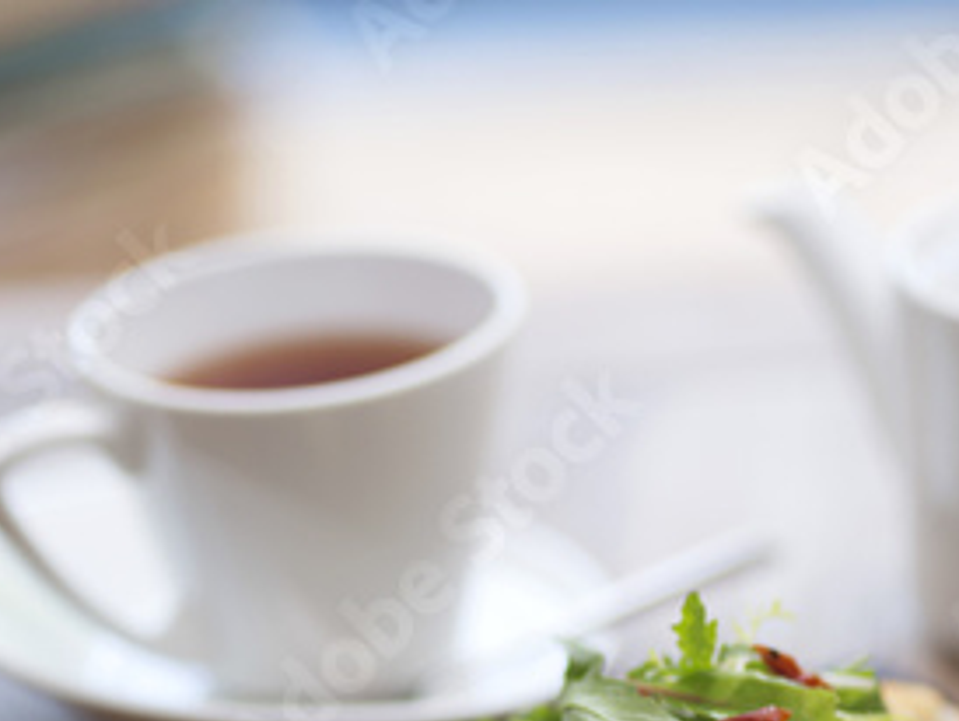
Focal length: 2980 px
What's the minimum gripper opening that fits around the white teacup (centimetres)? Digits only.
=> 10.0
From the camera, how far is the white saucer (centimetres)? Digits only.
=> 68.3
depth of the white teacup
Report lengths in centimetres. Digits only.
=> 64.4
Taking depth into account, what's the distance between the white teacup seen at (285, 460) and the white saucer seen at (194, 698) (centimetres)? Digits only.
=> 7.0
